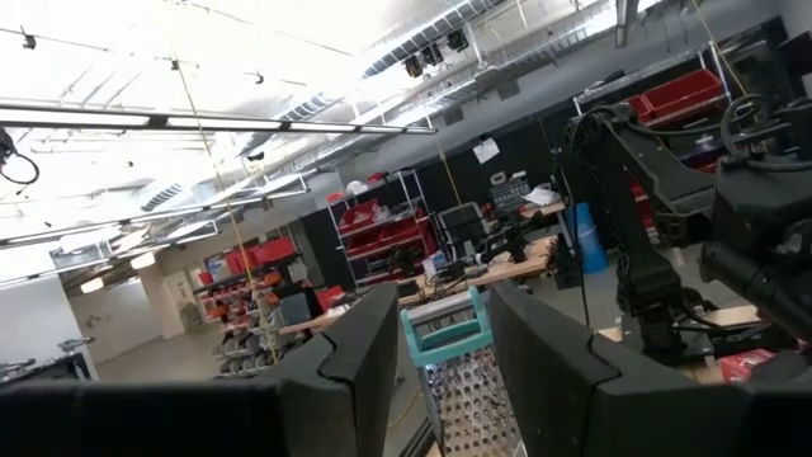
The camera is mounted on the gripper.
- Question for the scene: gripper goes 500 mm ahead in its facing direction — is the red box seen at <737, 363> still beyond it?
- no
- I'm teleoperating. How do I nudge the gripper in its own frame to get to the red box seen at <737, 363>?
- right 305 mm, then down 196 mm, then forward 229 mm
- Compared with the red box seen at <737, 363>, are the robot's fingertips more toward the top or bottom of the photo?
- top
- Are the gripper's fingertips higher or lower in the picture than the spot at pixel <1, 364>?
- higher
